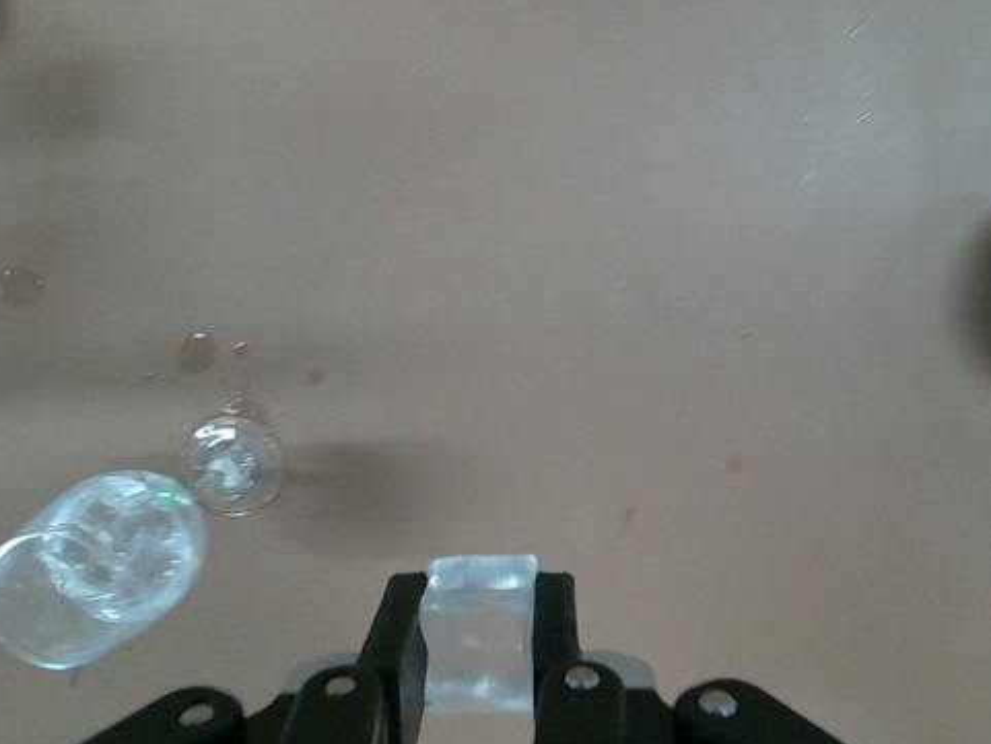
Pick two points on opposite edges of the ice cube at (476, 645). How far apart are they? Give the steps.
True span: about 3.1 cm
Edge pixels: (475, 713), (478, 554)
Apparent span = sqrt((478 - 475)^2 + (713 - 554)^2) = 159 px
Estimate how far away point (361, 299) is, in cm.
52.0
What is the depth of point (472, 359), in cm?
52.3
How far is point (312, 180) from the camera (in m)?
0.51
